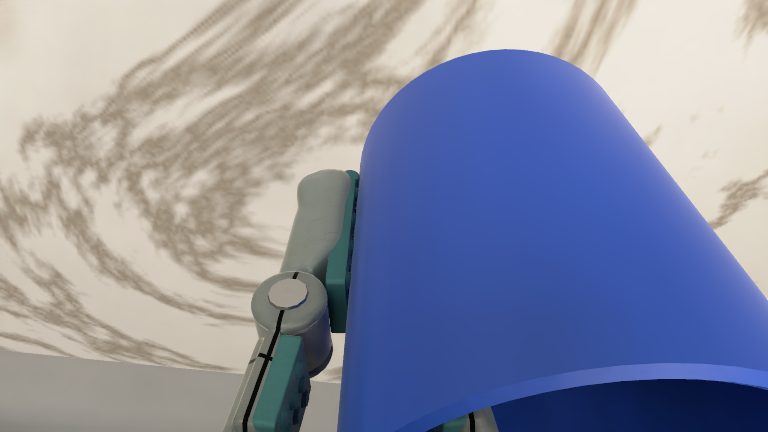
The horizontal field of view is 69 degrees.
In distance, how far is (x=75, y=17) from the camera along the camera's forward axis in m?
0.28

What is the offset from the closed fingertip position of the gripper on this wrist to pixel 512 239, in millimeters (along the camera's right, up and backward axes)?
(20, 0, 50)

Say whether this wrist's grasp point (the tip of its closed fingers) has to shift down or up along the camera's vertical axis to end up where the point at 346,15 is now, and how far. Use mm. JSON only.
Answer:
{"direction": "up", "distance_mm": 102}

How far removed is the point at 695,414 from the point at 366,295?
6.4cm

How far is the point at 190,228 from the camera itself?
37.0 centimetres

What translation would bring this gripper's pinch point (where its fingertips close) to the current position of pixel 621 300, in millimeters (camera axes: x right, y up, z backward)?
(29, -7, 60)

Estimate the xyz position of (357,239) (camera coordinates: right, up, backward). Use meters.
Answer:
(-0.005, -0.004, -0.102)

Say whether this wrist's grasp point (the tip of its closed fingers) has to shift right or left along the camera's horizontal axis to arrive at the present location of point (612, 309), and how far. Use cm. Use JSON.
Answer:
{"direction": "right", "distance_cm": 2.8}

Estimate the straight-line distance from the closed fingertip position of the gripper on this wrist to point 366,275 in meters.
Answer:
0.03

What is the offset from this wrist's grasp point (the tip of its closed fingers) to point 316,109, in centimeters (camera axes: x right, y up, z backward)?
(-3.4, 6.2, -19.2)

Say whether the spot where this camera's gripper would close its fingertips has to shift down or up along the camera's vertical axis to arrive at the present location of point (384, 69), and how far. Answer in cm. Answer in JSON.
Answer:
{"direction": "up", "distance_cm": 8.0}

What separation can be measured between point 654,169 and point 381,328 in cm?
5.0

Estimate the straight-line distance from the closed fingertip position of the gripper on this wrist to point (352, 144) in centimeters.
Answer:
21.2

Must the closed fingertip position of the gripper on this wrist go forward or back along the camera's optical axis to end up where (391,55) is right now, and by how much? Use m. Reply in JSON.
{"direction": "forward", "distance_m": 0.172}

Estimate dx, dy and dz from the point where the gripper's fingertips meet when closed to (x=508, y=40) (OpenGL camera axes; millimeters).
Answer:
(67, 92, -166)

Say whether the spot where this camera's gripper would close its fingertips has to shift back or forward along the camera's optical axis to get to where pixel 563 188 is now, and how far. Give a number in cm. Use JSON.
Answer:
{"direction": "back", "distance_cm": 4.4}

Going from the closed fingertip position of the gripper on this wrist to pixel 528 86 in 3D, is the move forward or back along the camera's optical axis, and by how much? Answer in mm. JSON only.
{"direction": "back", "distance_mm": 19}

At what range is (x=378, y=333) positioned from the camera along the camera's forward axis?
7.4 cm

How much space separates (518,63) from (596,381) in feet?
0.23

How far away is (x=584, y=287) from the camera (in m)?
0.06
